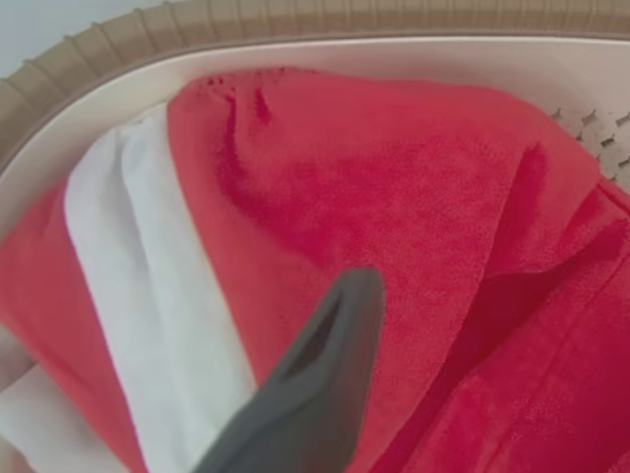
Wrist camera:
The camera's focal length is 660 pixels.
how far between the spot at 109,104 and the spot at 621,152
Give it in millimeters. A rough figure will do. Format: JSON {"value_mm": 180}
depth of the spot at 185,200
Give it in millimeters. A rough figure will do. Format: JSON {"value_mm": 165}
Give the depth of the spot at 12,414 relative to the camera. Give it in millimeters. A rough figure will do. Format: JSON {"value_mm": 185}
